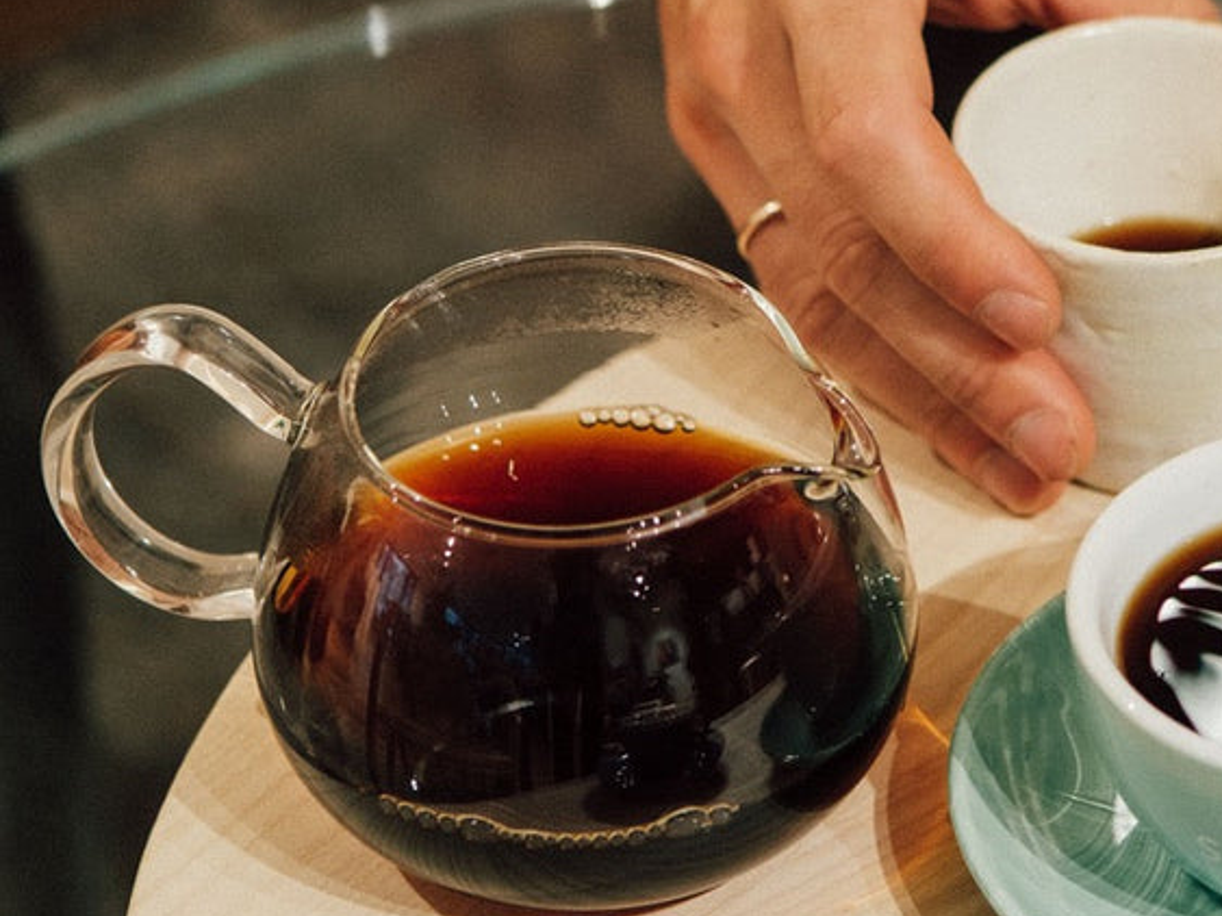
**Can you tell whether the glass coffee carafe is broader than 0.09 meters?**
Yes.

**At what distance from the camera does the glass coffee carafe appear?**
Roughly 0.613 meters.

